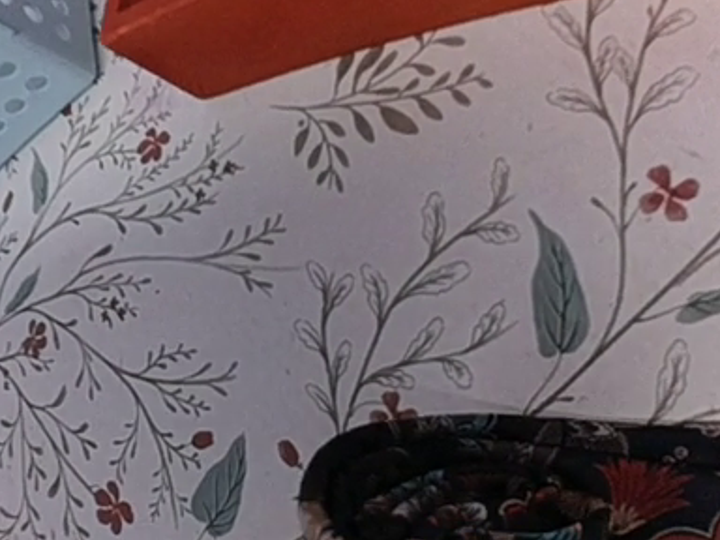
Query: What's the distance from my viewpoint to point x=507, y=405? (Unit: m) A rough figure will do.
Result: 0.15 metres.
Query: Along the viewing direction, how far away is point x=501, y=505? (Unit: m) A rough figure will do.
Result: 0.11 metres.
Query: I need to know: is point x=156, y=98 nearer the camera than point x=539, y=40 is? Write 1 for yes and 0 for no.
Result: 0
